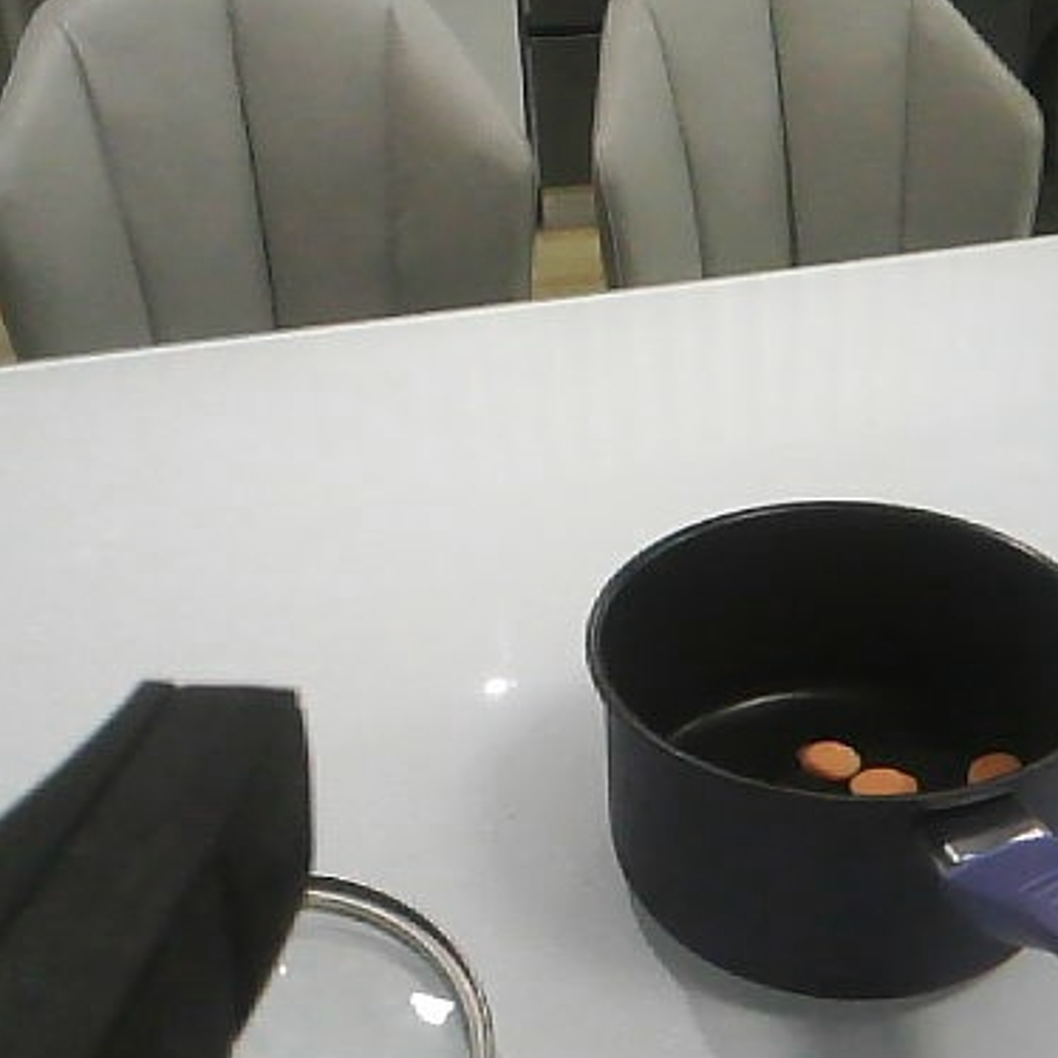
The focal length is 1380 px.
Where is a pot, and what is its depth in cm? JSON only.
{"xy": [903, 635], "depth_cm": 52.6}
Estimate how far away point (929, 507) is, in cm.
70.4
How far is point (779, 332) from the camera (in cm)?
91.1
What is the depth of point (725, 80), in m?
1.43
